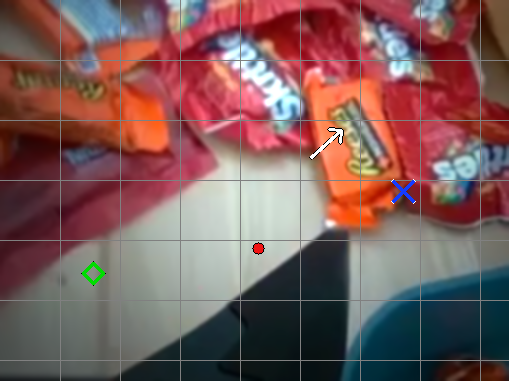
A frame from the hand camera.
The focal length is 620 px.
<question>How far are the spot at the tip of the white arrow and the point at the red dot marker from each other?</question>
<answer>5.6 centimeters</answer>
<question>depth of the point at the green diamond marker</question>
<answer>23.8 centimeters</answer>
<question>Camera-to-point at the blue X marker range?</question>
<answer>24.1 centimeters</answer>
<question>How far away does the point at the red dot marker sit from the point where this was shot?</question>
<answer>24.3 centimeters</answer>
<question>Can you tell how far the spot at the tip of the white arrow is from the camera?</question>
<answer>24.5 centimeters</answer>
